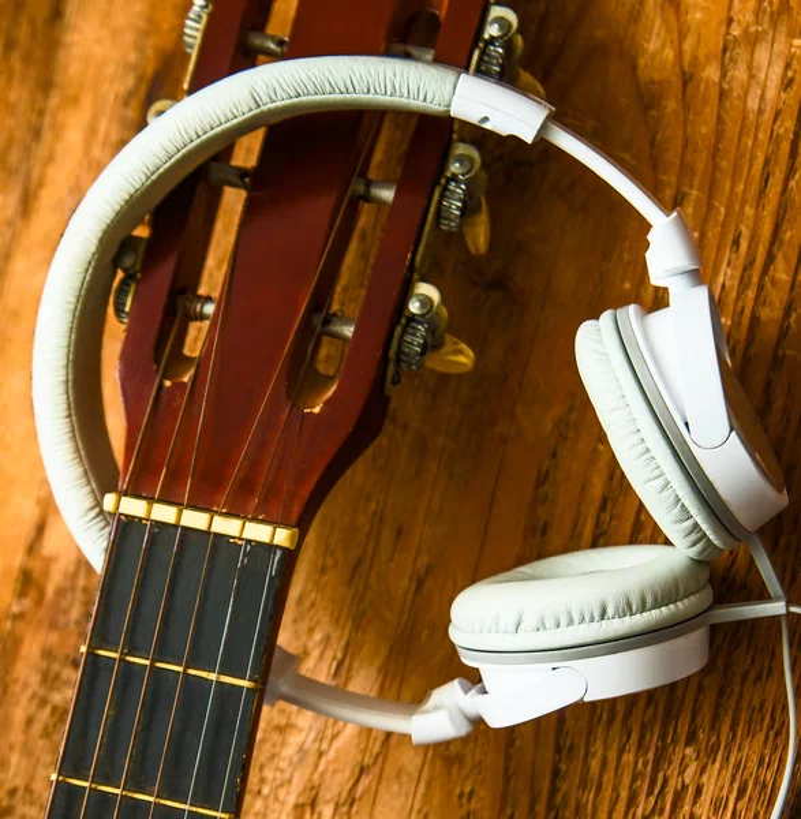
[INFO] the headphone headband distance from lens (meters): 0.347
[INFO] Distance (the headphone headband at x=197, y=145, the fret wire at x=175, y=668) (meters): 0.136
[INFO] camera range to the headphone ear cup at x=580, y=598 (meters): 0.344
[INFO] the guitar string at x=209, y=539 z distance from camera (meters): 0.361
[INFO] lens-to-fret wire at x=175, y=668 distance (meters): 0.361
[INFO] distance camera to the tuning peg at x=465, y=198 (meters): 0.361
